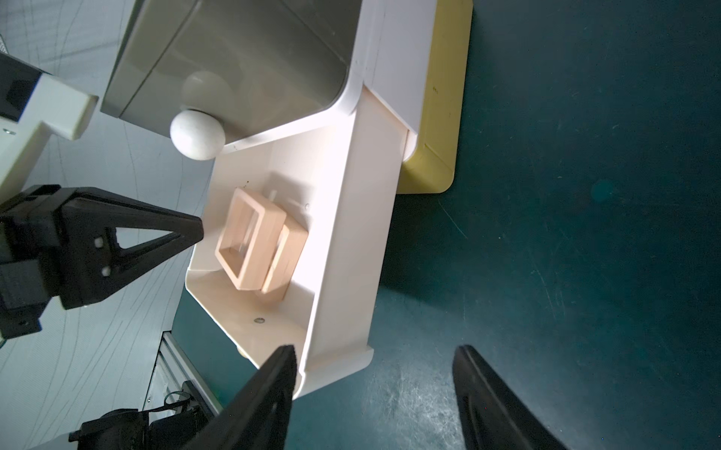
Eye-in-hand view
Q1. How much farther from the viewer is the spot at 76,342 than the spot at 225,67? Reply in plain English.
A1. From the viewpoint, the spot at 76,342 is farther than the spot at 225,67 by approximately 41.4cm.

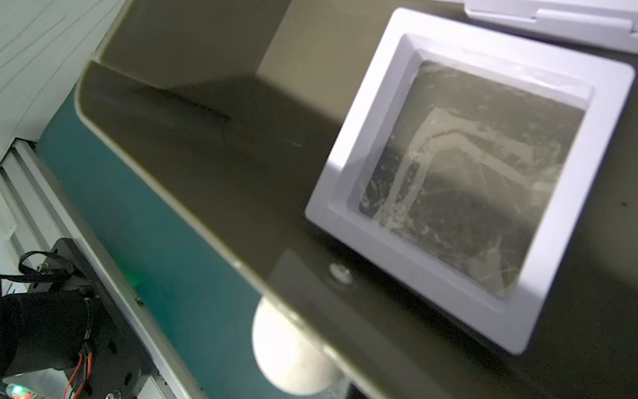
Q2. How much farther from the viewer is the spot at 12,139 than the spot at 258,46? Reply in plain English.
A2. From the viewpoint, the spot at 12,139 is farther than the spot at 258,46 by approximately 39.7cm.

